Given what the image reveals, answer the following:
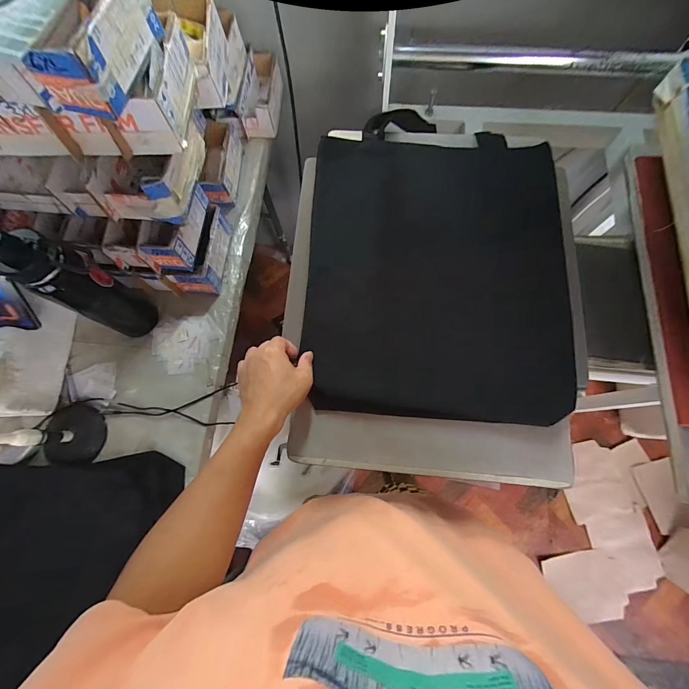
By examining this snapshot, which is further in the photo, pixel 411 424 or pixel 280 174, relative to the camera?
pixel 280 174

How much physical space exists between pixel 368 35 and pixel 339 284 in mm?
639

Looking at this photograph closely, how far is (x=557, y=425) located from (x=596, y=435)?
1162 mm

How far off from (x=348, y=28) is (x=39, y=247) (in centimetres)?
76.3

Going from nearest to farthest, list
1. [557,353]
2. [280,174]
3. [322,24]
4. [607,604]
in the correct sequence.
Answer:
1. [557,353]
2. [322,24]
3. [280,174]
4. [607,604]

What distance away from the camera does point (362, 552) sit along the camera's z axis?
0.308 meters

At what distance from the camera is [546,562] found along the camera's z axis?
123.0cm

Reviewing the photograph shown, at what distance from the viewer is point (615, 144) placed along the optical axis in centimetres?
73.3

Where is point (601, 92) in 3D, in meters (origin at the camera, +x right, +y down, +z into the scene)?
(0.618, -0.606, 0.787)

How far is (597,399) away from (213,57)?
142.0 centimetres

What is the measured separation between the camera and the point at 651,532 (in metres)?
1.244

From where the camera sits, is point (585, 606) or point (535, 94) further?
point (585, 606)

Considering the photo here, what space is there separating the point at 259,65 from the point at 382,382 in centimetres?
80.9

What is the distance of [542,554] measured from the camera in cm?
122.4

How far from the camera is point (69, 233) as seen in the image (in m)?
0.552

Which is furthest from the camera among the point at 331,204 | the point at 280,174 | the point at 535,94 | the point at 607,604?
the point at 607,604

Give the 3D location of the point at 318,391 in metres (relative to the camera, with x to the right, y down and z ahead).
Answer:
(-0.039, 0.071, 0.492)

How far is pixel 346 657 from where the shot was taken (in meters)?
0.186

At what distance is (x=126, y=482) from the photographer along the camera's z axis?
566mm

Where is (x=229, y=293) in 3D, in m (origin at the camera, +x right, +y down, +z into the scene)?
(-0.237, -0.106, 0.676)

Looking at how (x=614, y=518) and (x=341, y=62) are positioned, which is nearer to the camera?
(x=341, y=62)

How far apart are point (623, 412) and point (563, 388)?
46.72 inches

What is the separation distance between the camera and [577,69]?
573 millimetres
